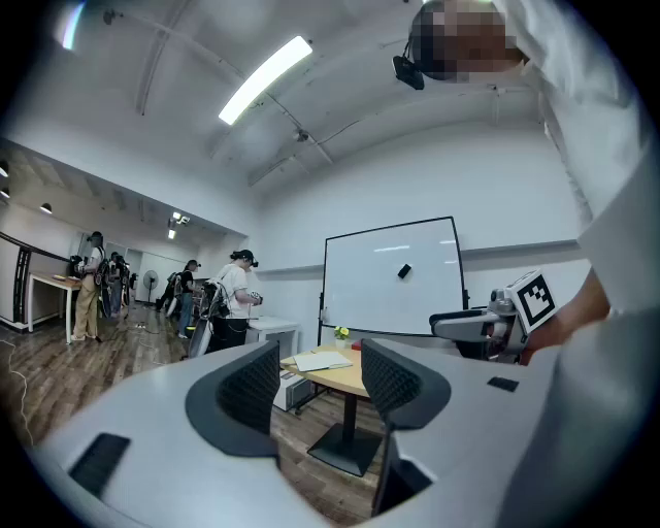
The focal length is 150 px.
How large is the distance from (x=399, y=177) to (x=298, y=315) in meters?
2.12

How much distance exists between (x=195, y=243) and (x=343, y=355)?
6.46m

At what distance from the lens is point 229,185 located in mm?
2457

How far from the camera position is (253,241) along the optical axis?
284.6 centimetres

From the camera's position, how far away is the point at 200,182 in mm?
2009

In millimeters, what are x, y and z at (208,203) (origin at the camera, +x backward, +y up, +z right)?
(-2161, 1024, -2003)

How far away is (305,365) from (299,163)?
8.328 ft

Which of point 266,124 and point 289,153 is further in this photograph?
point 289,153

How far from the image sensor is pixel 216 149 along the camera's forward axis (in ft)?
6.32

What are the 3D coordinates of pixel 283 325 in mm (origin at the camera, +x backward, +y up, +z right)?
(-1682, -700, -510)

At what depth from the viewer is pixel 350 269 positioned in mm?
1434

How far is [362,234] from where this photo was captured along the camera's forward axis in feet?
4.72

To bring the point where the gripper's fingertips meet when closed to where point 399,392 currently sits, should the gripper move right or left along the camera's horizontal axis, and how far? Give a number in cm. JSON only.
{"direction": "right", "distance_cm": 2.6}

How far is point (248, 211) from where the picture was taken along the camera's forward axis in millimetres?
2797

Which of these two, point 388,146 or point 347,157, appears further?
point 347,157

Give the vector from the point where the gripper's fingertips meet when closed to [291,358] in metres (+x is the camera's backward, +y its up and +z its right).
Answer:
(-0.705, -0.495, -0.219)

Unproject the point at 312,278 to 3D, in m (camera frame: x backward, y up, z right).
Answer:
(-2.066, -0.197, -0.197)

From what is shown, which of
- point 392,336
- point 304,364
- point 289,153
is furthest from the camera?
point 289,153

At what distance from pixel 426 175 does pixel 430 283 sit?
1.15 m

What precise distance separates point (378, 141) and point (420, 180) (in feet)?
3.07

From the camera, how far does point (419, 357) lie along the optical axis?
2.52 inches

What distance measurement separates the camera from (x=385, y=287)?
1.22 meters

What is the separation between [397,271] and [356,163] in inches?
64.00

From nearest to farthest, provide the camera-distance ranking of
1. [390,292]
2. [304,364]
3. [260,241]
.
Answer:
[304,364] < [390,292] < [260,241]

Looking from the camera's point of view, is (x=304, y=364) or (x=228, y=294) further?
(x=228, y=294)

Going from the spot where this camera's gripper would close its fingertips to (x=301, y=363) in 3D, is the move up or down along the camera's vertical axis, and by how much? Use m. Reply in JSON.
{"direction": "down", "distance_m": 0.469}

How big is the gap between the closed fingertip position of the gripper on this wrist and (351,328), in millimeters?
1305
